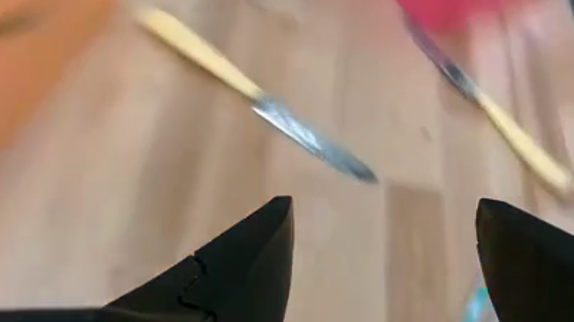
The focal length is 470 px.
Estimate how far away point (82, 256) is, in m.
0.262
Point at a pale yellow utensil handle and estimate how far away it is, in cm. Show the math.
Location: (154, 17)
Opposite edges: (143, 10), (261, 95)
Apparent size = √((261 − 143)² + (95 − 10)²) = 145 px
True size ≈ 11.4 cm
Distance = focal length × true size / apparent size = 470 × 11.4 / 145 = 37.0 cm
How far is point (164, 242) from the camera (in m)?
0.279
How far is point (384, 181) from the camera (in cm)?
34.7
